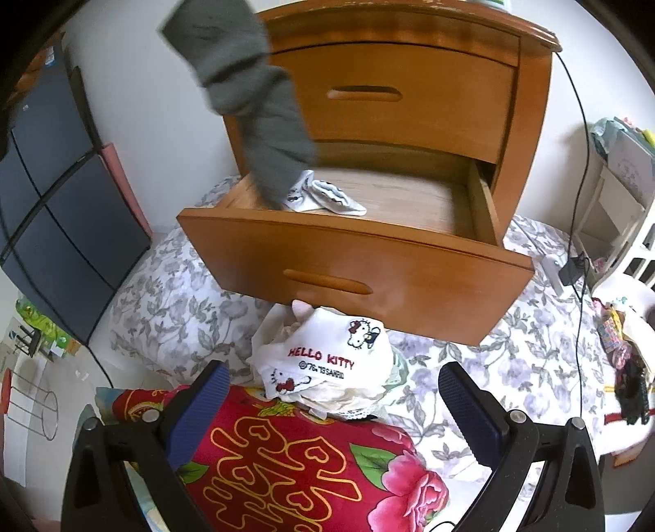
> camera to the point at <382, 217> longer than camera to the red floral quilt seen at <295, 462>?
yes
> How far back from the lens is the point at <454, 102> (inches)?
8.7 in
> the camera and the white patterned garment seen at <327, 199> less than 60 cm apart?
yes
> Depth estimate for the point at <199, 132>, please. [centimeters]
76.9 cm
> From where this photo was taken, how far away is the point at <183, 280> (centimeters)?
56.2 cm
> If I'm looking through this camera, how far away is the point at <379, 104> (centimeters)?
26.0 cm
